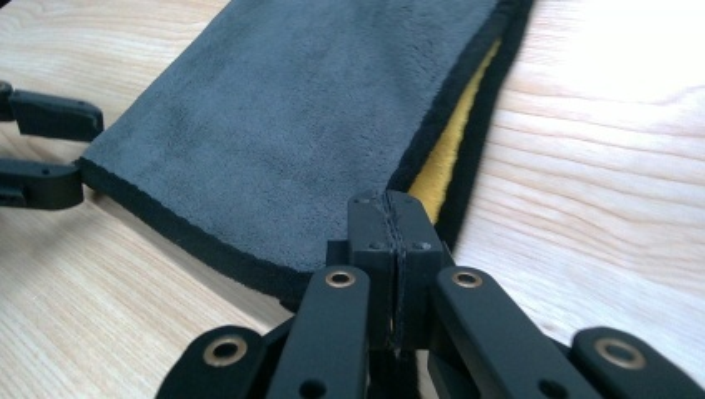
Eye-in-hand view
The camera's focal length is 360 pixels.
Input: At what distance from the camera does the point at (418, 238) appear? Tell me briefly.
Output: Measured from the camera, the point at (418, 238) is 7.8 cm away.
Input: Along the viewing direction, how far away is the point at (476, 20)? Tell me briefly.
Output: The point at (476, 20) lies at roughly 17.5 cm from the camera.
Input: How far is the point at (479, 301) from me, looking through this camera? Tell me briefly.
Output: Measured from the camera, the point at (479, 301) is 6.4 cm away.
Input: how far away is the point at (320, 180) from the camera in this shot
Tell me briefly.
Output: From the lens, the point at (320, 180) is about 14.2 cm away.
